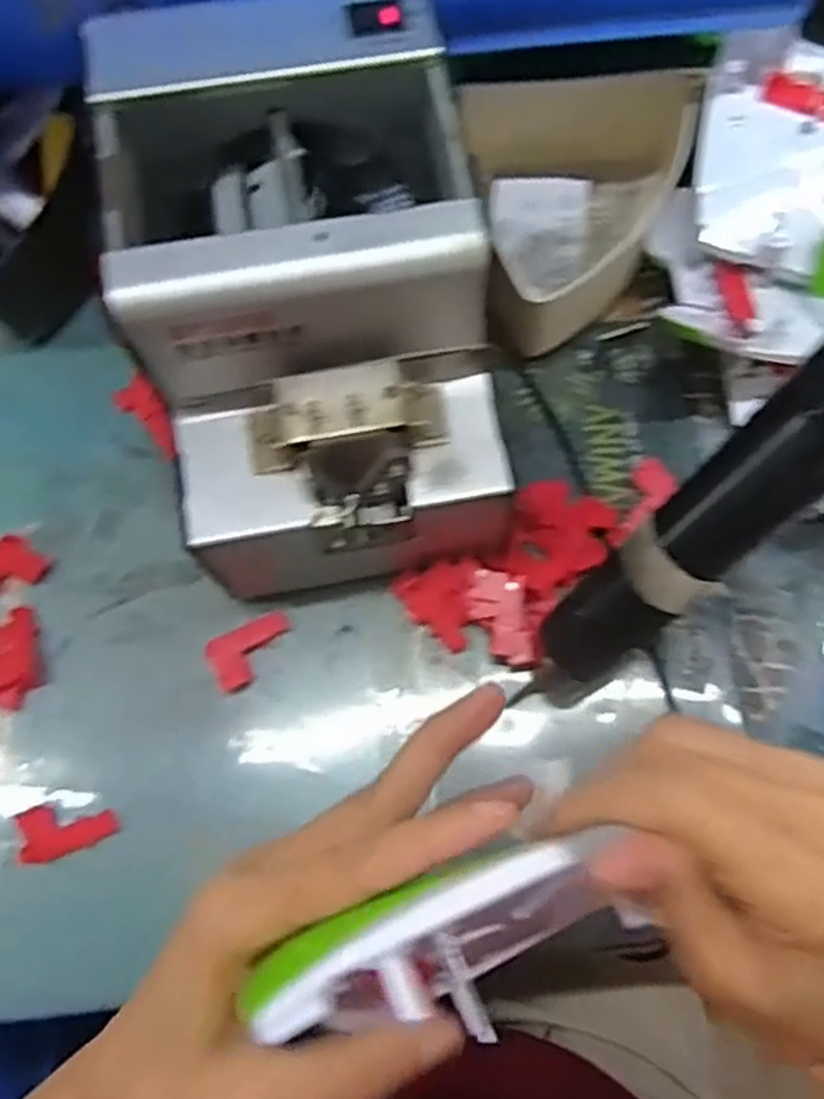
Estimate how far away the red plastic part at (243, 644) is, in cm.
38.5
